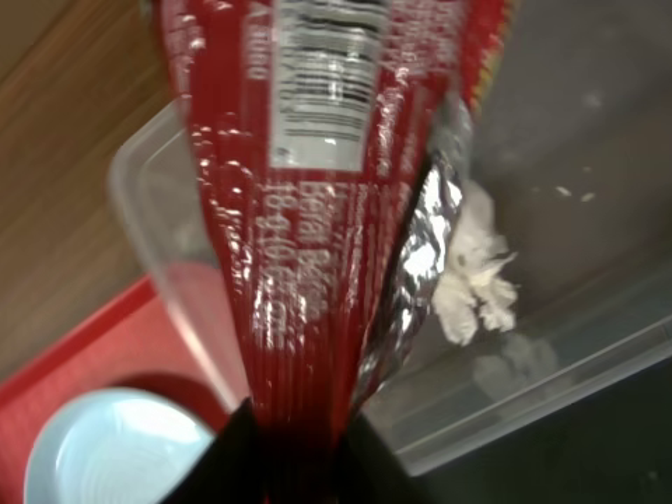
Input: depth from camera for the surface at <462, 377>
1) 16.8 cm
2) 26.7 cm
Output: 2
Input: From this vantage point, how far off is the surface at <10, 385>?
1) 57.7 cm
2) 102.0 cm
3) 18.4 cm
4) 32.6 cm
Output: 4
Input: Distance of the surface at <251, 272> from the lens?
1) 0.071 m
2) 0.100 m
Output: 1
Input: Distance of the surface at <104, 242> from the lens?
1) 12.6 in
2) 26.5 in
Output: 1
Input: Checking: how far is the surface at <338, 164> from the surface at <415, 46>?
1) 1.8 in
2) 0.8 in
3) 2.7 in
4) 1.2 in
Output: 2
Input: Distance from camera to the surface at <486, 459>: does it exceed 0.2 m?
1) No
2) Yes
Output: 2
